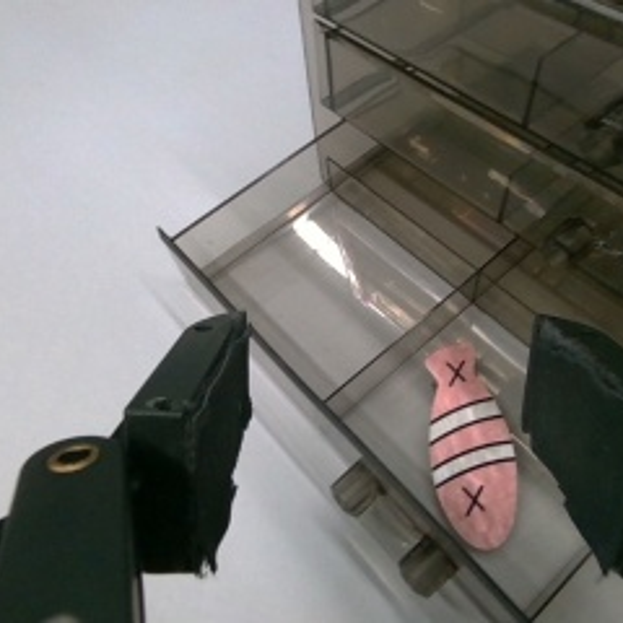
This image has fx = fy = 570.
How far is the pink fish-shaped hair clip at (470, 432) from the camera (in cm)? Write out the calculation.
Physical size ≈ 5.7 cm
Endpoints: (462, 343), (481, 550)
Apparent size = √((481 − 462)² + (550 − 343)²) = 208 px
Depth = focal length × physical size ÷ apparent size = 570 × 5.7 ÷ 208 = 15.6 cm
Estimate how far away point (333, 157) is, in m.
0.208
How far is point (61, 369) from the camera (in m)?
0.191
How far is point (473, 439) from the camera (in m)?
0.156
